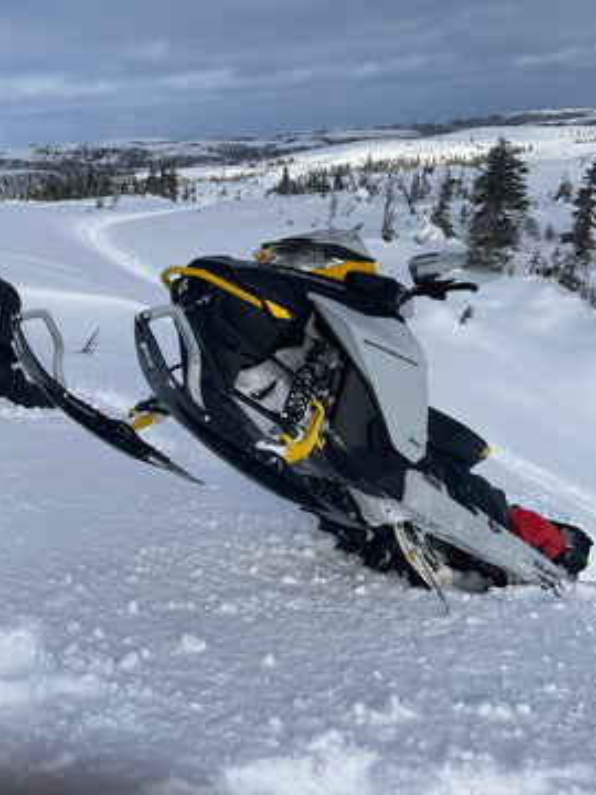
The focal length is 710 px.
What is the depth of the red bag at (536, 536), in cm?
327.1
